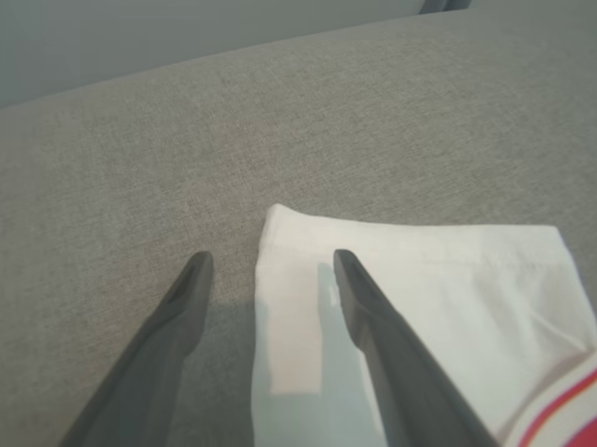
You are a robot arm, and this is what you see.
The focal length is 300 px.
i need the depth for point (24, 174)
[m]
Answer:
0.119m
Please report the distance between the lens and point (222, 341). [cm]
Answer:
10.6cm
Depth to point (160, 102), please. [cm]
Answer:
15.1cm
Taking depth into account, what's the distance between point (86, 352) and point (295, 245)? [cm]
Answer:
8.5cm
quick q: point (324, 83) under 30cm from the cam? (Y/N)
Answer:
Y
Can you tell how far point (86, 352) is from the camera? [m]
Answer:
0.095m
